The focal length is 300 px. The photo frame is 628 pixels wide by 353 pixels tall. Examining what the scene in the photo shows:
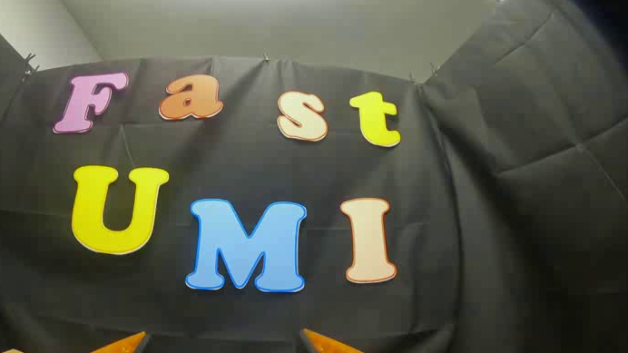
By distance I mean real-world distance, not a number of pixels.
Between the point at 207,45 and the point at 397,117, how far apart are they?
218.2 centimetres

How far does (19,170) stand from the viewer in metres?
0.726

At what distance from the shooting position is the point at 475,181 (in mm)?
992

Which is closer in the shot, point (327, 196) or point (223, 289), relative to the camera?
point (223, 289)

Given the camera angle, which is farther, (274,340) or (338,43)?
(338,43)

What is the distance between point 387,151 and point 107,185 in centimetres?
101.1

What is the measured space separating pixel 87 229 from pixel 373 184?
98.2cm

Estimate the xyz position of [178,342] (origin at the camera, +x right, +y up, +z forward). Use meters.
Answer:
(-0.369, -0.554, 0.670)

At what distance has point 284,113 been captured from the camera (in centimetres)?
110.3

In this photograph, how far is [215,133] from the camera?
999 millimetres

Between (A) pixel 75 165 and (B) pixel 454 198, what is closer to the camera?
(A) pixel 75 165

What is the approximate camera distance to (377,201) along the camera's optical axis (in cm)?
100.4

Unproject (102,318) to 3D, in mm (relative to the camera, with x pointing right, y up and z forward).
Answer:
(-615, -487, 625)

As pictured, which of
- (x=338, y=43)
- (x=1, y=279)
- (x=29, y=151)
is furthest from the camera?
(x=338, y=43)

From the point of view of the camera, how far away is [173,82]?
108.5 centimetres

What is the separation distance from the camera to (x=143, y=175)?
864mm

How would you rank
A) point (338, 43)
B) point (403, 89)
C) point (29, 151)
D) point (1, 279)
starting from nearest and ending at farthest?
point (1, 279), point (29, 151), point (403, 89), point (338, 43)

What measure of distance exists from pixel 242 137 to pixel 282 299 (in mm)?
629

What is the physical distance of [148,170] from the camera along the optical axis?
0.877 m

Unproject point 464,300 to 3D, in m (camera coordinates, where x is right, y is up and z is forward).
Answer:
(0.530, -0.422, 0.815)

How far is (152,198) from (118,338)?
532 millimetres

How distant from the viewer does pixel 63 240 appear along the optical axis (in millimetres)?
689

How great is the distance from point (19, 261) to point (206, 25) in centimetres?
255.7
